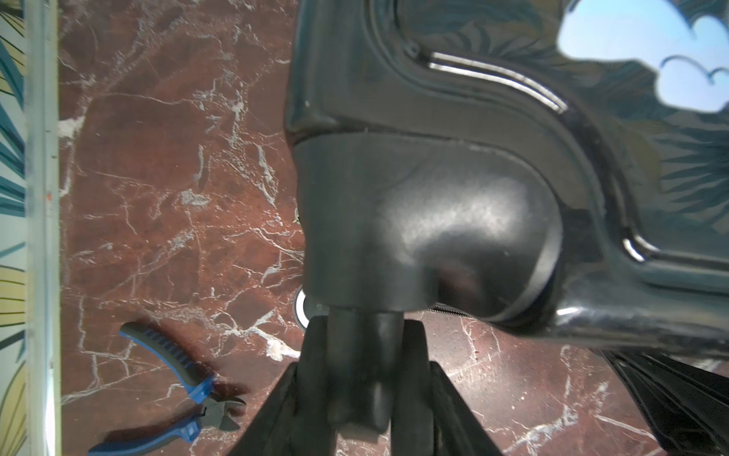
How far apart are the point at (252, 114) and the point at (231, 200) in real space, point to point? In centimetres, please. 9.7 centimetres.
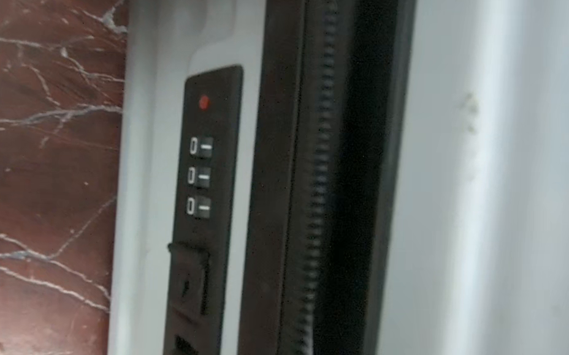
How far apart are the point at (160, 218) and the point at (18, 200) in real space, point to point? In centimetres, please. 6.8 centimetres.
